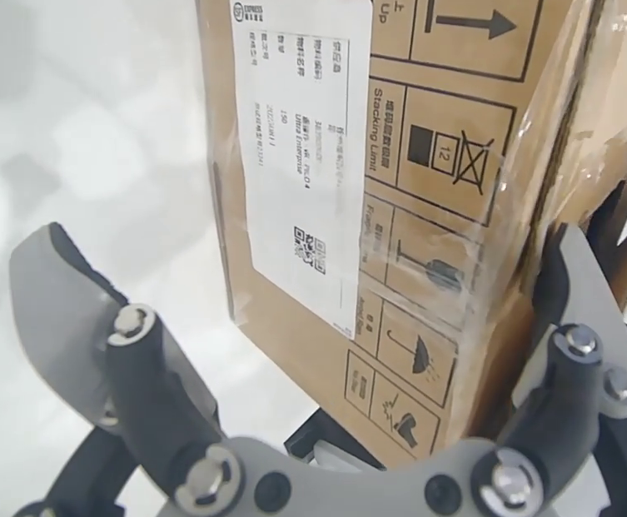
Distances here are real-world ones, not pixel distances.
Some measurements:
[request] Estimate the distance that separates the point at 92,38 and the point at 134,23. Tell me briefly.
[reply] Straight line: 0.016m.
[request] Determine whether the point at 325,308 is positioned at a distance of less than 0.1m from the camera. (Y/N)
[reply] N
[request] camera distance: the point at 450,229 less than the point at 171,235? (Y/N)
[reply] Y
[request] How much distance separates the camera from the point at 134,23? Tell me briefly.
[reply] Looks like 0.149m.
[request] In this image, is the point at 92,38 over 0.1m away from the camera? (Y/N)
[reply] Y
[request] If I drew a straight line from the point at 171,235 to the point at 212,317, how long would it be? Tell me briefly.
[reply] Roughly 0.064m in a straight line.
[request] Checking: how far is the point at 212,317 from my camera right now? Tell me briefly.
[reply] Estimated at 0.246m.
